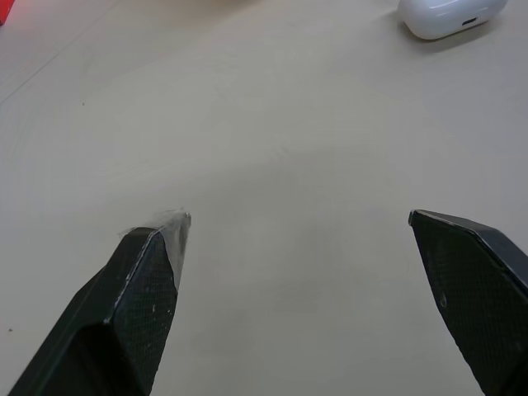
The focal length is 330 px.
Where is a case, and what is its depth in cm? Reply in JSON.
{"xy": [452, 14], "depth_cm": 17.2}
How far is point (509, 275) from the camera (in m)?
0.06
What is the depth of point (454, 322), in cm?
7.7
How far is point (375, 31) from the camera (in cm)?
20.8
